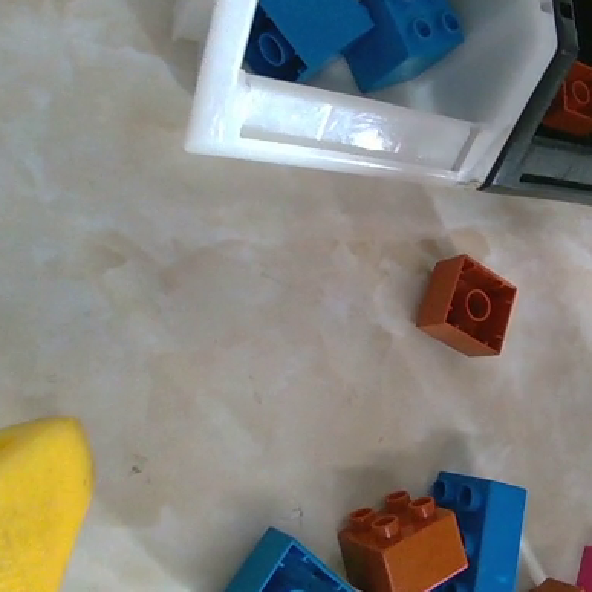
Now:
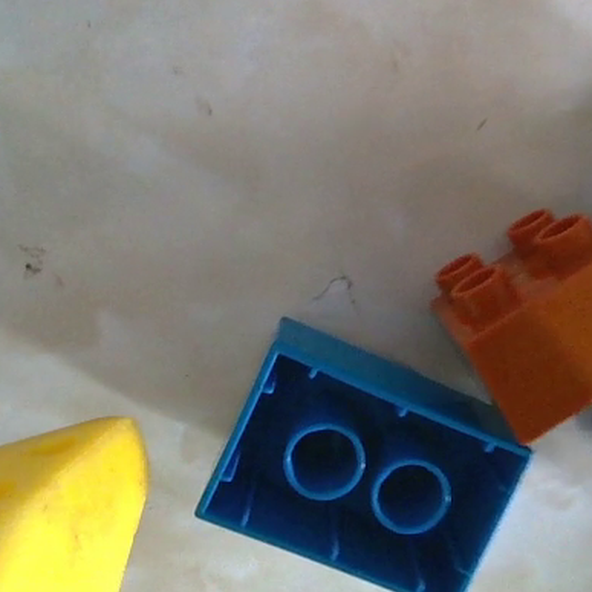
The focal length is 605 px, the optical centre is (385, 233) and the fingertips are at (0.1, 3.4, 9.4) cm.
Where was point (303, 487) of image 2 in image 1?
out of view
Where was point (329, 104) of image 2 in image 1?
[315, 412]
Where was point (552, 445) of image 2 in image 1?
out of view
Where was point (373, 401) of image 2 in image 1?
[327, 580]
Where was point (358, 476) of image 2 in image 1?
out of view
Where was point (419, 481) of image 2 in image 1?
out of view
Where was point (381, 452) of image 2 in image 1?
out of view
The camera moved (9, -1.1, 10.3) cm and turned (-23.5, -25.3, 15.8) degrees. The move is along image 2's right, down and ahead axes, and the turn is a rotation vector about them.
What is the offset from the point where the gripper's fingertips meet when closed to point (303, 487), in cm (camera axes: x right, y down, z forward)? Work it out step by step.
Match in image 1: out of view, so can't triangulate
Estimated depth ≈ 9.8 cm
Right of the camera = (x − centre x) × depth ÷ focal length = (303 − 385) × 9.8 ÷ 605 = -1.3 cm
Down from the camera = (y − centre y) × depth ÷ focal length = (487 − 233) × 9.8 ÷ 605 = 4.1 cm
Offset = (right, down, depth) − fingertips = (-1.3, 4.1, 9.8) − (0.1, 3.4, 9.4) = (-1.4, 0.7, 0.4) cm
Between the fingers? yes
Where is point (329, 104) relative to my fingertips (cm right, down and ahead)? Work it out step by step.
Match in image 1: (315, 412)
Lens distortion: small
With the camera's turn undone = (315, 412) rotated by (23.5, 25.3, -15.8) degrees = (606, 134)
Shift in x = 606 − 329 = 277 px
Pixels from centre = 606 − 385 = 221 px
Depth = (focal length × move right − pixels from centre × move ahead) ÷ shift = (605 × 9 − 221 × 10.3) ÷ 277 = (5445 − 2276.3) ÷ 277 = 3168.7 ÷ 277 = 11.4 cm
Right of the camera = (x − centre x) × depth ÷ focal length = (329 − 385) × 11.4 ÷ 605 = -1.1 cm
Down from the camera = (y − centre y) × depth ÷ focal length = (104 − 233) × 11.4 ÷ 605 = -2.4 cm
Offset = (right, down, depth) − fingertips = (-1.1, -2.4, 11.4) − (0.1, 3.4, 9.4) = (-1.2, -5.8, 2.0) cm
Between the fingers? no
